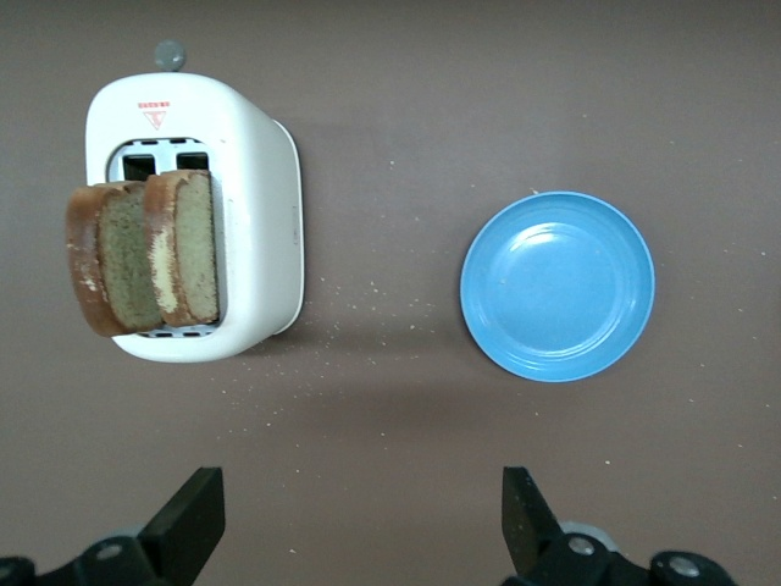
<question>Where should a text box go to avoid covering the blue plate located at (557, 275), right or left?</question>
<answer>Left</answer>
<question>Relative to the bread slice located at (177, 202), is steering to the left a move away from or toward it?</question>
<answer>Toward</answer>
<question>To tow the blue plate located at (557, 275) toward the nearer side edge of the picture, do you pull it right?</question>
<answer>Yes</answer>
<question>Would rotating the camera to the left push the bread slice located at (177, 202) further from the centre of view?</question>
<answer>No</answer>
